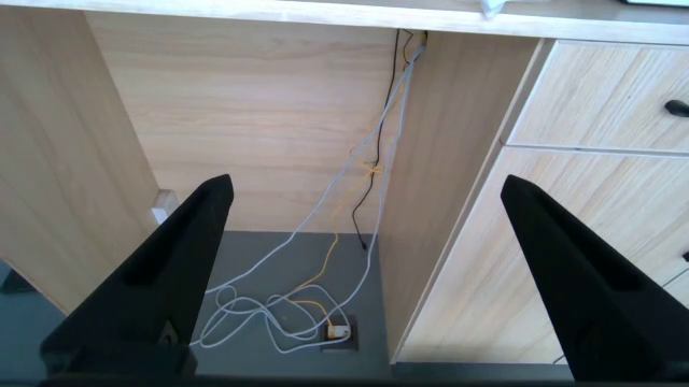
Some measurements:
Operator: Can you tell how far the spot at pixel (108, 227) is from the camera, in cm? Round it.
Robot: ~83 cm.
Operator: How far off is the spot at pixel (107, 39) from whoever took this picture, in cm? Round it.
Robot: ~75 cm.
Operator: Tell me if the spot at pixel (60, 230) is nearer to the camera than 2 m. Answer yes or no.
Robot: Yes.
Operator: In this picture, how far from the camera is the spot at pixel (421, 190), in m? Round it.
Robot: ~0.70 m.
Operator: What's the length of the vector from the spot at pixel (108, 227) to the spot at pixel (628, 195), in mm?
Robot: ~970 mm.
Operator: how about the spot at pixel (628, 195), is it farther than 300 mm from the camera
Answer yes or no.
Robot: Yes.
